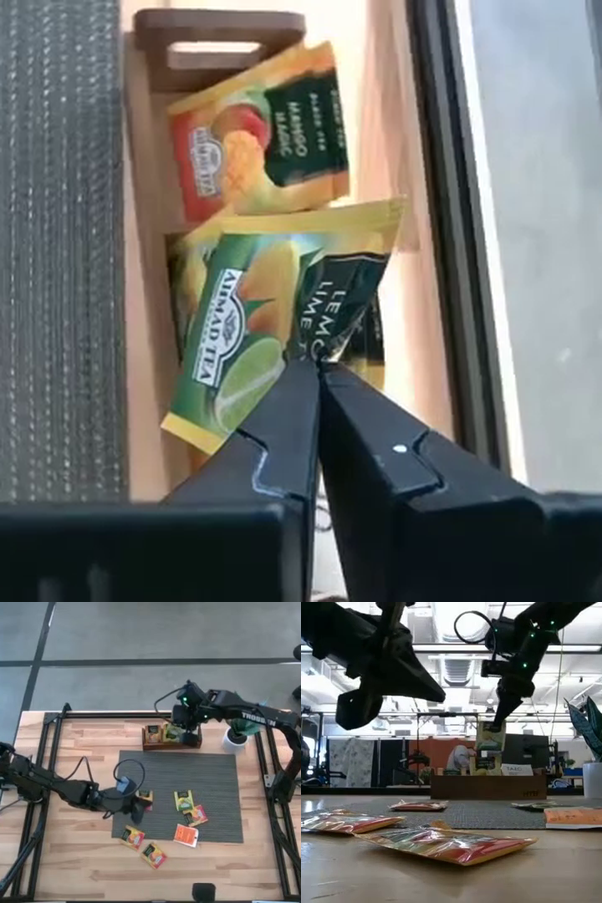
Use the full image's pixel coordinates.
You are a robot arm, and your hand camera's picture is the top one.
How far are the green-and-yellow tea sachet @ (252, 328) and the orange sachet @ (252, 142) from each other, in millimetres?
101 mm
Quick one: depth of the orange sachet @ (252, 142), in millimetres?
231 mm
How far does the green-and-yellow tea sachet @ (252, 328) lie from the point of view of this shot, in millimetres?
163 mm
